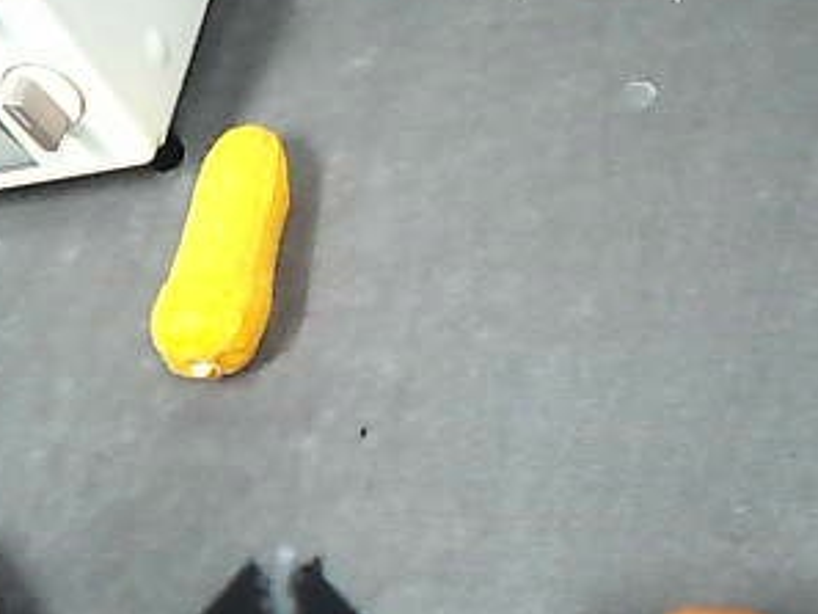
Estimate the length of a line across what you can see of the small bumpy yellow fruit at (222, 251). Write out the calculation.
True span ≈ 4.1 cm
Edges: (183, 238), (275, 269)
Span in the image = √((275 - 183)² + (269 - 238)²) = 97 px
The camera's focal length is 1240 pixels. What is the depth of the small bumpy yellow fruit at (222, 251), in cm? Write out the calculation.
Distance from the camera = focal length · true span / span in the image = 1240 · 4.1 / 97 = 52.4 cm
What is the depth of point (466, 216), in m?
0.508
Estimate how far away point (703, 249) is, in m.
0.451
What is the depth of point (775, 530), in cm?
38.6
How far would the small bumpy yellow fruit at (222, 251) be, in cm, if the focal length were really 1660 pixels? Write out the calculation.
Distance from the camera = focal length · true span / span in the image = 1660 · 4.1 / 97 = 70.2 cm
